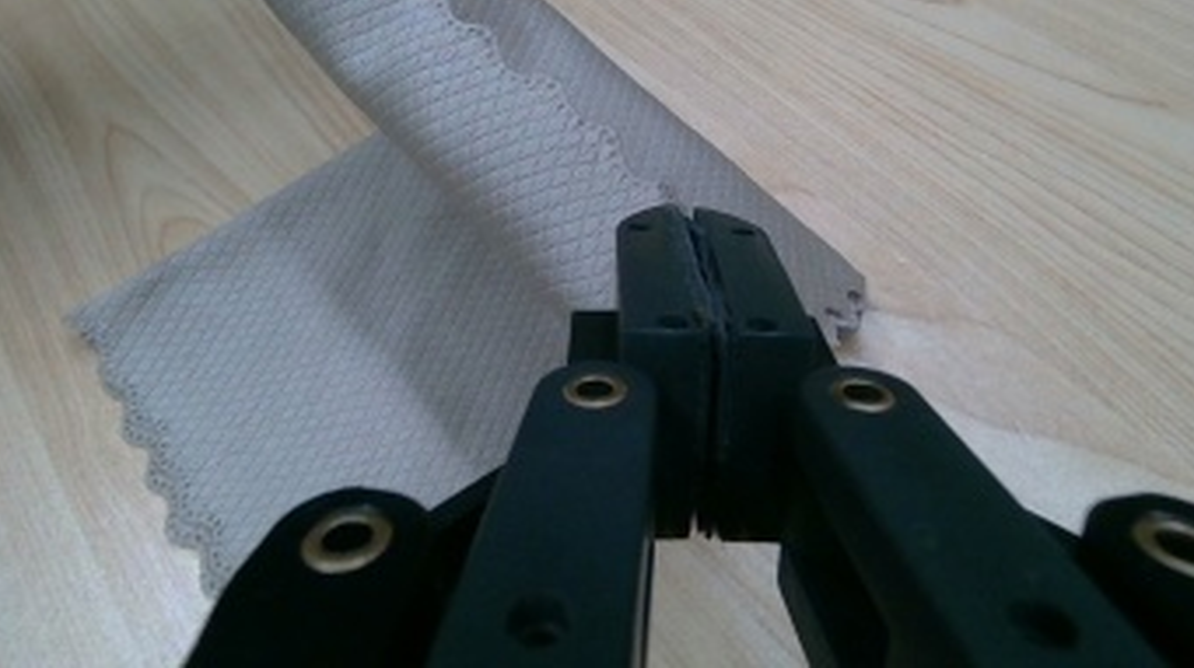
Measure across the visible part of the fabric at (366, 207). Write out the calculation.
True size ≈ 15.6 cm
Edge pixels: (78, 326), (644, 93)
Size in pixels = √((644 − 78)² + (326 − 93)²) = 612 px
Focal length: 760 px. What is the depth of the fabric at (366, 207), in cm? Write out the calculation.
Depth = focal length × true size ÷ size in pixels = 760 × 15.6 ÷ 612 = 19.4 cm
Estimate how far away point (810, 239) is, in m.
0.188
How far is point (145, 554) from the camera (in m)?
0.155
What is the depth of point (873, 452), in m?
0.063
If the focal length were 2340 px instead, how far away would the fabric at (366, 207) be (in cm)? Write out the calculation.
Depth = focal length × true size ÷ size in pixels = 2340 × 15.6 ÷ 612 = 59.6 cm
